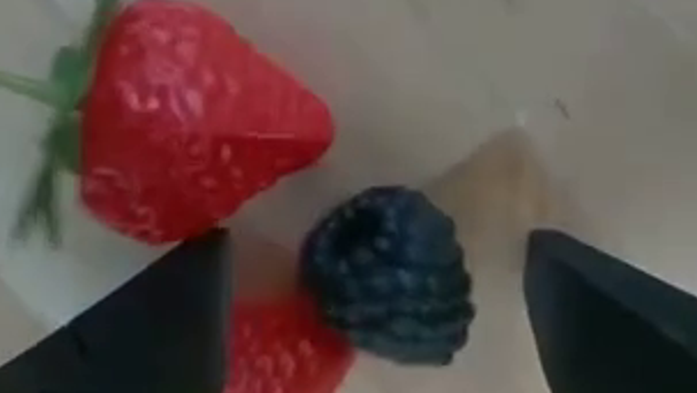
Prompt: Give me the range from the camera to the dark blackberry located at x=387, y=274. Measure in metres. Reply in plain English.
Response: In camera coordinates, the dark blackberry located at x=387, y=274 has a depth of 0.107 m.

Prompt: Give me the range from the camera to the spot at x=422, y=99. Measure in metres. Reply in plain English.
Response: In camera coordinates, the spot at x=422, y=99 has a depth of 0.109 m.

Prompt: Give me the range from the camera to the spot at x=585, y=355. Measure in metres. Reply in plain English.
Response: In camera coordinates, the spot at x=585, y=355 has a depth of 0.091 m.

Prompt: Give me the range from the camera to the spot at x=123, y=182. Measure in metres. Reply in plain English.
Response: In camera coordinates, the spot at x=123, y=182 has a depth of 0.099 m.

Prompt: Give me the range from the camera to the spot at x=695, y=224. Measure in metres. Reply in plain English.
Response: In camera coordinates, the spot at x=695, y=224 has a depth of 0.109 m.

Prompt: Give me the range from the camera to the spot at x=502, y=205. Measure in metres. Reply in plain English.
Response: In camera coordinates, the spot at x=502, y=205 has a depth of 0.113 m.

